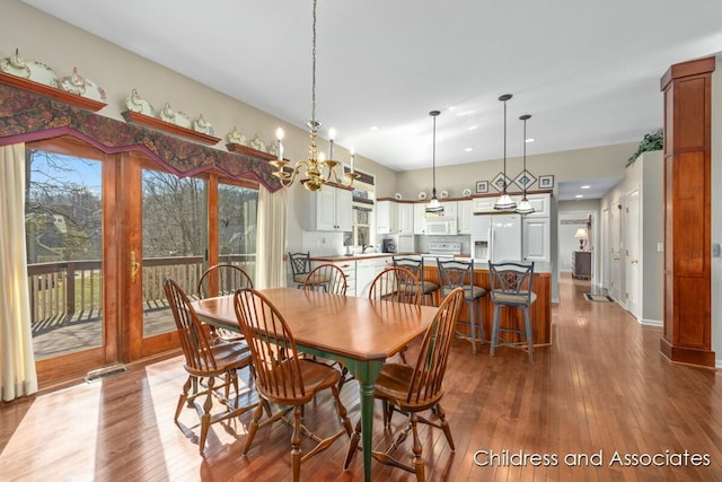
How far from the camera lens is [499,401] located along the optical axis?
2.43 metres

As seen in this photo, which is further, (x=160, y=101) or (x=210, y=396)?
(x=160, y=101)

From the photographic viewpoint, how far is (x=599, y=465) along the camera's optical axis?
1.75 meters

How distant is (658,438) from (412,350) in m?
2.03

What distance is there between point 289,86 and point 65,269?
114 inches

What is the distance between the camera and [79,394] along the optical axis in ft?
8.24

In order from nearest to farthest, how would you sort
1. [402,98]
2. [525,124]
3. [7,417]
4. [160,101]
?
1. [7,417]
2. [160,101]
3. [402,98]
4. [525,124]

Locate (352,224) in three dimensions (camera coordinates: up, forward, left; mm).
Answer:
(341, 6375, 171)

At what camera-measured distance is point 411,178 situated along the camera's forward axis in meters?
8.20

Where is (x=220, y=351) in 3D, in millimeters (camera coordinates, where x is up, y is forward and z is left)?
(-783, 2238, 995)

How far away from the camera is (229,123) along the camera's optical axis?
4039 mm

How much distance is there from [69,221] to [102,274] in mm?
548

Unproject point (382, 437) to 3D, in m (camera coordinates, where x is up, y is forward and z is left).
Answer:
(-1.25, 2.01, -0.14)

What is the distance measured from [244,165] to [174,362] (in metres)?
2.41

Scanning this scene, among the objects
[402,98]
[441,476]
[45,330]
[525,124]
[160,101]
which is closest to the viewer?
[441,476]

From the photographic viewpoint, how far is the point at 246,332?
163cm

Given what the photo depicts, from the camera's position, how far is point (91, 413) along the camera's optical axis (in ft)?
7.36

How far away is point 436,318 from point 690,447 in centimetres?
187

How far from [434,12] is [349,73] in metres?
1.19

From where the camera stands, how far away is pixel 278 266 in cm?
459

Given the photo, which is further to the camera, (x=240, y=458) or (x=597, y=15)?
(x=597, y=15)

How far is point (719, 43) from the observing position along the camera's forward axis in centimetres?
297

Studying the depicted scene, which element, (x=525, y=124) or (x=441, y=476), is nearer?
(x=441, y=476)
